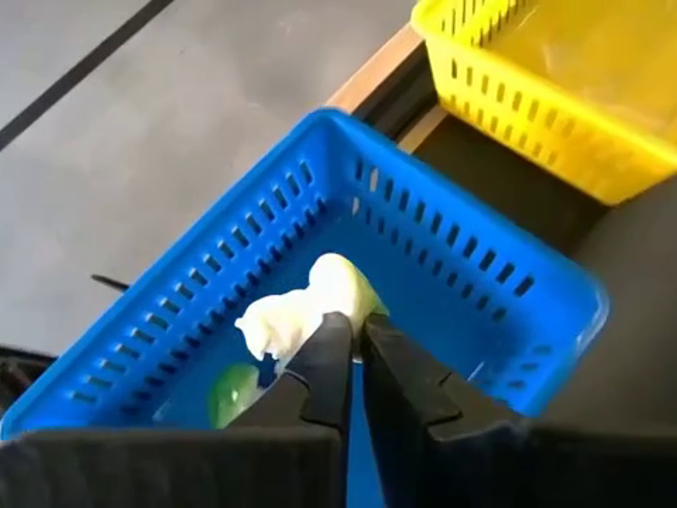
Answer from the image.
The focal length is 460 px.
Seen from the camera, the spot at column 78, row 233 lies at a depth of 122.5cm.
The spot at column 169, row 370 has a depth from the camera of 17.6cm.
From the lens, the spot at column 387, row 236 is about 18.8cm away.
